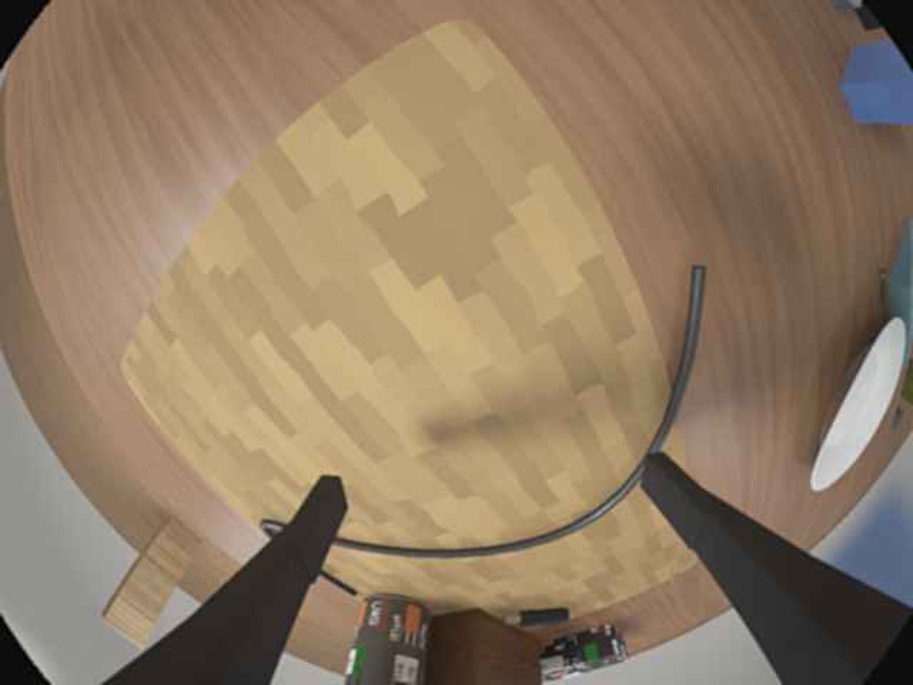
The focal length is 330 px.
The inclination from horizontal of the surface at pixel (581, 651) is 90°.
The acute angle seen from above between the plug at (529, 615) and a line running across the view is 3°.
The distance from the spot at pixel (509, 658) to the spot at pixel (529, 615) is 4.6 cm.
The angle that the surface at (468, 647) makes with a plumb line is 0°.
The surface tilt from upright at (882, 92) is 0°.
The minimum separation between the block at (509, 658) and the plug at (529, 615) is 0.9 cm.
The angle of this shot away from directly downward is 22°.
